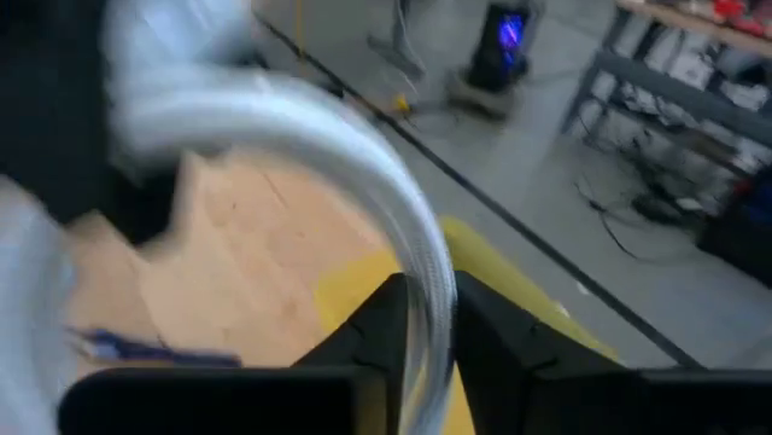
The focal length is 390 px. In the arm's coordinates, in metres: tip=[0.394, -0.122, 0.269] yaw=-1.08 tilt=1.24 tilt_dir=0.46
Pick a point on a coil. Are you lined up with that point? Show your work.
Coil: at (425, 290)
Going straight down, the gripper lands at: (425, 285)
Gap right in the picture ≈ -0.003 m
Gap up in the picture ≈ -0.011 m
Picture right, in the arm's axes = (cos(yaw), sin(yaw)) = (cos(-1.08), sin(-1.08)) = (0.471, -0.882)
Picture up, in the arm's axes = (-sin(yaw), cos(yaw)) = (0.882, 0.471)
Move = gap right · picture right + gap up · picture up = -0.003 · (0.471, -0.882) + (-0.011) · (0.882, 0.471) = (-0.011, -0.003) m
Goal = tip + move = (0.394, -0.122) + (-0.011, -0.003) = (0.383, -0.125) m
Length of the move = √((-0.011)² + (-0.003)²) = 0.011 m
Lined up (within 0.02 m)? 0.011 < 0.02, so yes
